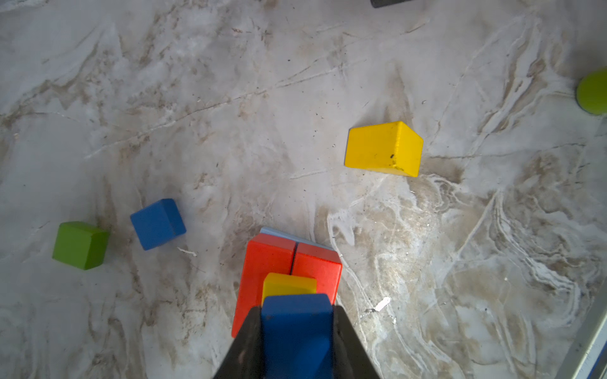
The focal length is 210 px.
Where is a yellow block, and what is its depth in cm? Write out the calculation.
Position in the image: (384, 146)
Edges: (348, 140), (421, 151)
Apparent size = √((421 - 348)² + (151 - 140)²) = 74 px
Actual size ≈ 5.6 cm
Distance from the camera = focal length · actual size / apparent size = 210 · 5.6 / 74 = 15.9 cm
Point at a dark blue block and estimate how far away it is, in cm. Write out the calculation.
Position in the image: (156, 221)
Edges: (149, 205), (166, 241)
Apparent size = √((166 - 149)² + (241 - 205)²) = 40 px
Actual size ≈ 3.0 cm
Distance from the camera = focal length · actual size / apparent size = 210 · 3.0 / 40 = 15.8 cm
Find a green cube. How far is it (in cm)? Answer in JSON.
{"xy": [81, 243], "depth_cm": 17.4}
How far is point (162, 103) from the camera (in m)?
0.182
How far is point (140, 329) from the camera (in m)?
0.188
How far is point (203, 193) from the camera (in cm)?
18.2
